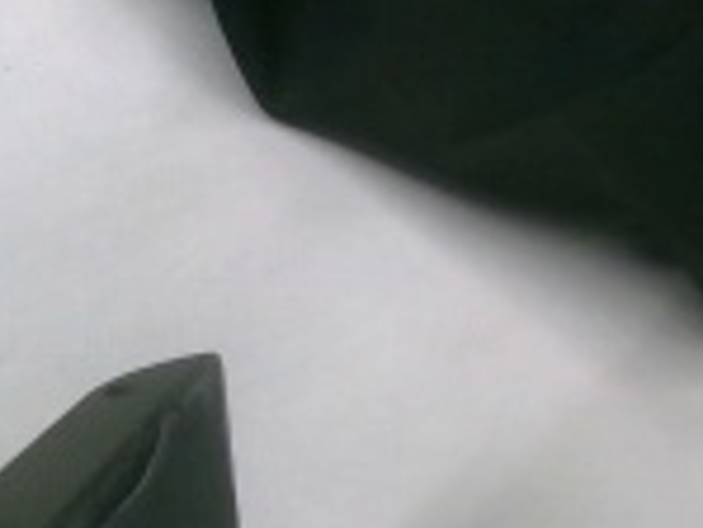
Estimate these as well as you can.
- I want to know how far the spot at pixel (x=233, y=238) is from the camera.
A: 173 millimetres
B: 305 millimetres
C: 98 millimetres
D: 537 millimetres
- A: 173 millimetres
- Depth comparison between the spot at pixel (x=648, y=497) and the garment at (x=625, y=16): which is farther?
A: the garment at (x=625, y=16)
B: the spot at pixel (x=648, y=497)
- A: the garment at (x=625, y=16)
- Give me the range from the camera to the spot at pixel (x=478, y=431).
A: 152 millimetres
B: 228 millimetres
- A: 152 millimetres
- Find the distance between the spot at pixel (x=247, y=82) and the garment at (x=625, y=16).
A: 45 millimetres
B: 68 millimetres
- B: 68 millimetres
